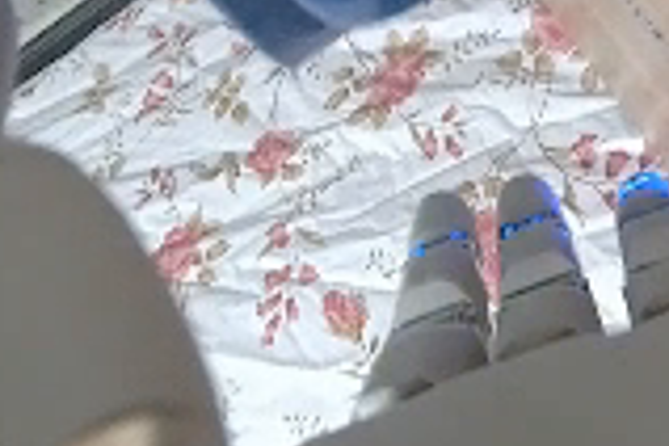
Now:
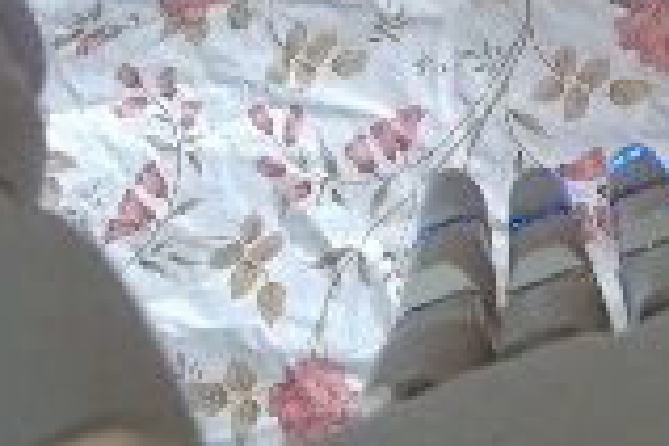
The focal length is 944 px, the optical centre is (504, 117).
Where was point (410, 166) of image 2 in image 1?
out of view
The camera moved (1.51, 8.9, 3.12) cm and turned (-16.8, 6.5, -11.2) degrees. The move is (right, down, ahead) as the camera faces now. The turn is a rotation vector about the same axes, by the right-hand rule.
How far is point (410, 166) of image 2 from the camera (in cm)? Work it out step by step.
Same point in image 1: out of view, so can't triangulate
Estimated depth ≈ 59.5 cm
